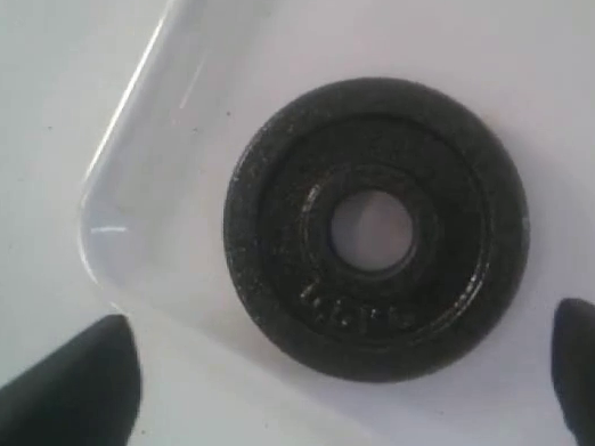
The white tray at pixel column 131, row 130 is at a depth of 0.185 m.
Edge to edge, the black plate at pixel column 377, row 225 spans 0.091 m.
